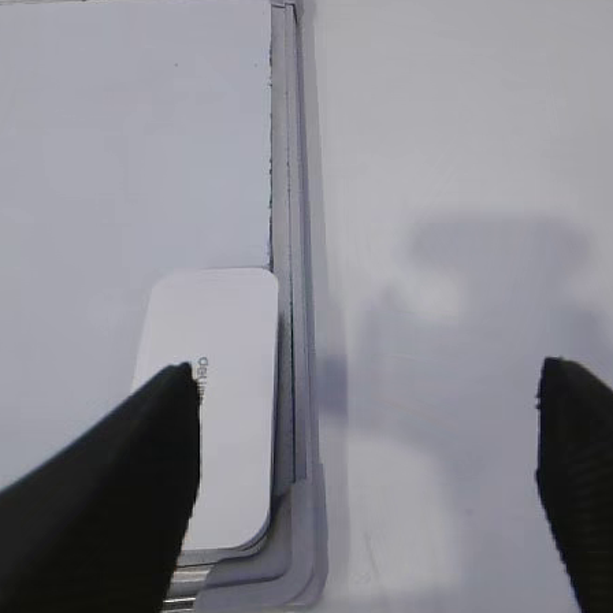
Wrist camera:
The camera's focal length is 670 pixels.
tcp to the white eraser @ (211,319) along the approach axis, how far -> 7.2 in
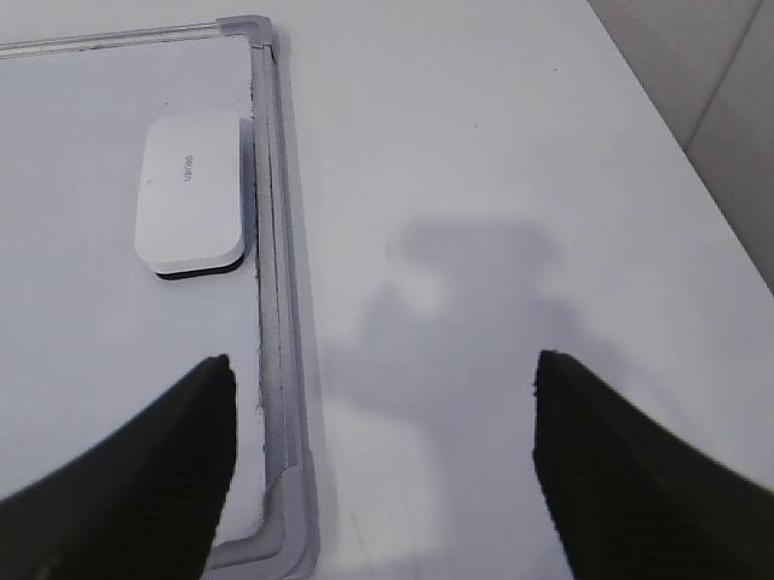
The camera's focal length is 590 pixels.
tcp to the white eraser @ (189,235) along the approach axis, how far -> 9.3 in
